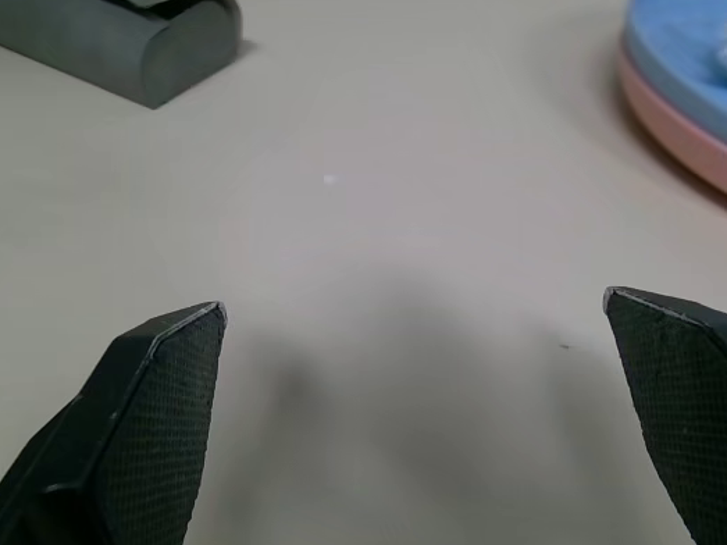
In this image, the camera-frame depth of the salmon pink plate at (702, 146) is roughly 20.2 centimetres.
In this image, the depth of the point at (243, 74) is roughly 24.8 centimetres.
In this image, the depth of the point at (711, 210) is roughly 20.1 centimetres.
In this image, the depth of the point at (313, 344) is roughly 14.4 centimetres.
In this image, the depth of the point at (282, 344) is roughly 14.3 centimetres.
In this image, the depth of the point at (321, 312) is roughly 15.2 centimetres.
